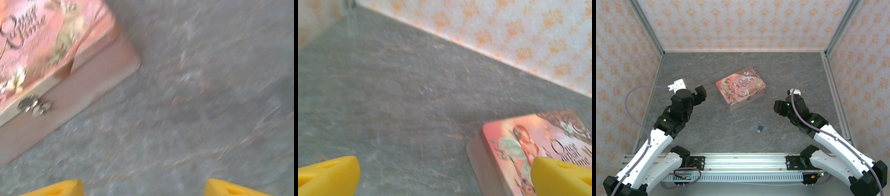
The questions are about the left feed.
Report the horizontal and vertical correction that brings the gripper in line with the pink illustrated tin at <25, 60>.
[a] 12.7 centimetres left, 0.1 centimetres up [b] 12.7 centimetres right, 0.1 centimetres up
a
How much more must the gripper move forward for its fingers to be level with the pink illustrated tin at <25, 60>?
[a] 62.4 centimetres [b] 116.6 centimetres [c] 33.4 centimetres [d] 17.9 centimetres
d
